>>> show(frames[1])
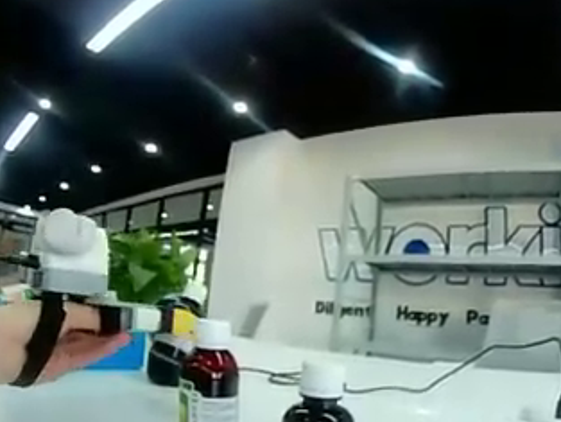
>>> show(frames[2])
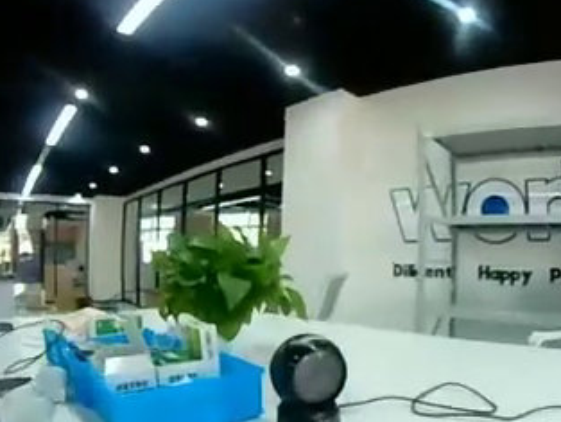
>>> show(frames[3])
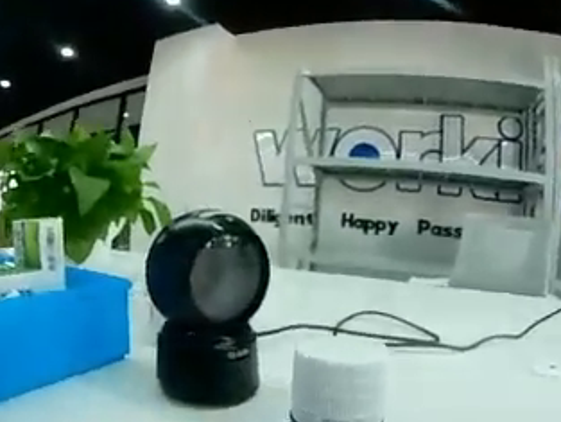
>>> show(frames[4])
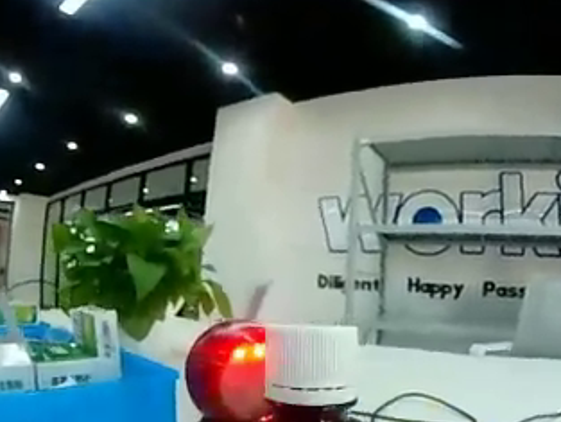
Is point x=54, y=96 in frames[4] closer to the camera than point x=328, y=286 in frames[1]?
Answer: No
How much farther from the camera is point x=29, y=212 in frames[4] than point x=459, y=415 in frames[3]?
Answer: 5.43 meters
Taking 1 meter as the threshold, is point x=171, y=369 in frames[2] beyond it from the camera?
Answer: No
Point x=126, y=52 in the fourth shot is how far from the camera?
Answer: 3.12 meters
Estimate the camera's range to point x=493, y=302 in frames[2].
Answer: 2.29 meters
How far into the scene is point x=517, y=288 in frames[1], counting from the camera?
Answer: 2.20 meters
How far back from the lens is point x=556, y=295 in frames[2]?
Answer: 1.98 meters
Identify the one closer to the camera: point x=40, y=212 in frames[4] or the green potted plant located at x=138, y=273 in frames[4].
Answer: The green potted plant located at x=138, y=273 in frames[4]
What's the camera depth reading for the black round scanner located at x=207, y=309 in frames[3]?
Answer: 0.25 meters
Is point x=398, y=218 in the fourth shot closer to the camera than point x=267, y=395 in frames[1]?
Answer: No
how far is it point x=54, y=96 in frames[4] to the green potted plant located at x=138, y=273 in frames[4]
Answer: 4.20 meters
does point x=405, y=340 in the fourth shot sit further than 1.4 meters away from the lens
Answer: Yes
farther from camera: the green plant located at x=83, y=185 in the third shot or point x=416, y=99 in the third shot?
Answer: Point x=416, y=99 in the third shot
